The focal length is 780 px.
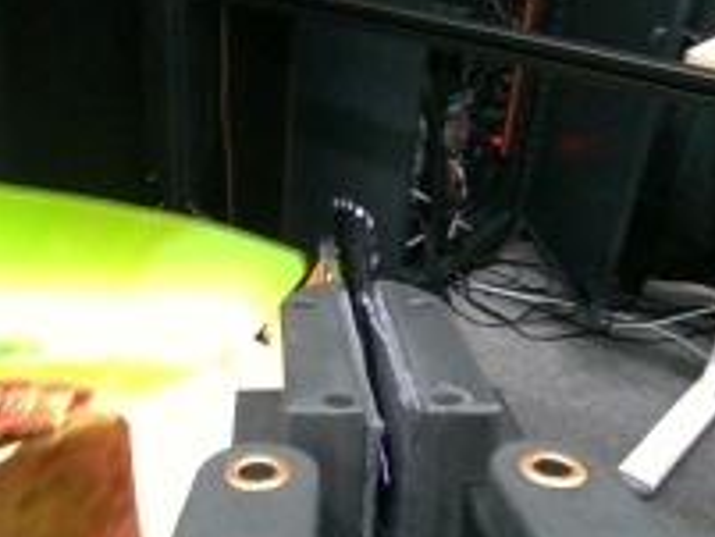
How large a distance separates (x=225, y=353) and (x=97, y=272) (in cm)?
4.3

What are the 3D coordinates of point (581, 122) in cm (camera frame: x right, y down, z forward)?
(47.1, -30.9, 170.5)

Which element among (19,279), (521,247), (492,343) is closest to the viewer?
(19,279)

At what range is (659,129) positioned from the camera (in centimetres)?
152.1

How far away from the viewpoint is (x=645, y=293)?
1.955 m

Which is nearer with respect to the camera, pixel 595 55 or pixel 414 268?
pixel 595 55

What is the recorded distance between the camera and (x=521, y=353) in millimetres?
1710

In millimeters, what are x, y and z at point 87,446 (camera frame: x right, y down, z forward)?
(-58, 38, 161)

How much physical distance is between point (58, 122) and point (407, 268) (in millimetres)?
818

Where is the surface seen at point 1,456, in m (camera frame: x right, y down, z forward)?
(-0.070, 0.037, 0.144)

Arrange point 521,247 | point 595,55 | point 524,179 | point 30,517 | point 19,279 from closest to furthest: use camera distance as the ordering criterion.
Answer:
point 30,517, point 19,279, point 595,55, point 524,179, point 521,247

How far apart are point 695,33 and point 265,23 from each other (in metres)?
0.771

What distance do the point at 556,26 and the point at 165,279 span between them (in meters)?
1.757

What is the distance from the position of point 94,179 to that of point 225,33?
0.387 meters

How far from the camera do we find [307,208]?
5.637 feet

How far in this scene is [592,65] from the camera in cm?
95.8

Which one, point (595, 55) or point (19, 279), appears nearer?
point (19, 279)

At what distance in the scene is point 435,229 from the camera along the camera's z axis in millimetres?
1811

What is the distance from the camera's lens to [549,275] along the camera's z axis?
2045mm

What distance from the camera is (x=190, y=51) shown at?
143.7 centimetres

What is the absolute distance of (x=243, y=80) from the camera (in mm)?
1520

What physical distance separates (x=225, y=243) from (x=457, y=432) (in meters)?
0.145

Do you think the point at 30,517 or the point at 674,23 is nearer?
the point at 30,517
